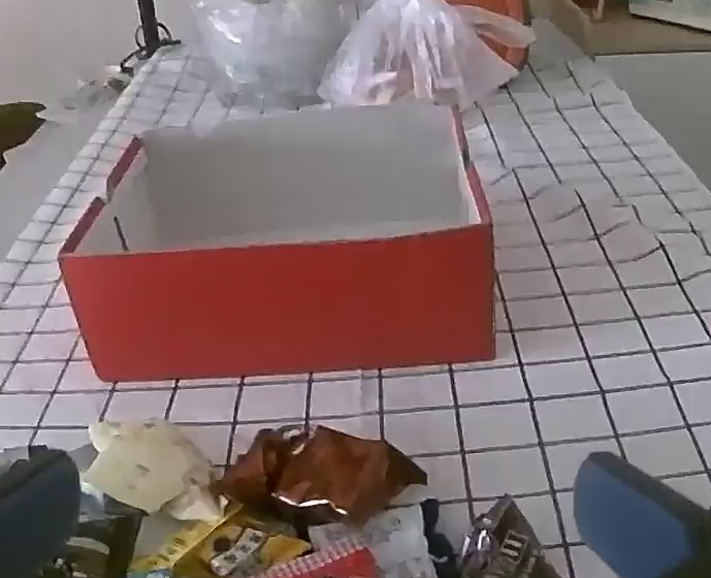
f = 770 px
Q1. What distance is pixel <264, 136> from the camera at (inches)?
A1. Somewhere near 25.3 in.

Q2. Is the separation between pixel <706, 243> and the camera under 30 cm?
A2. nope

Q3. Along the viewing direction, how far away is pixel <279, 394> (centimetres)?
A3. 50.5 cm, roughly.

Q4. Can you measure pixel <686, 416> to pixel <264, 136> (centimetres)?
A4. My estimate is 40.4 cm.

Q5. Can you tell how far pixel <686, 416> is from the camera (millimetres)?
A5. The depth is 446 mm.

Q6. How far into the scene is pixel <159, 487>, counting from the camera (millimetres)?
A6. Roughly 384 mm.

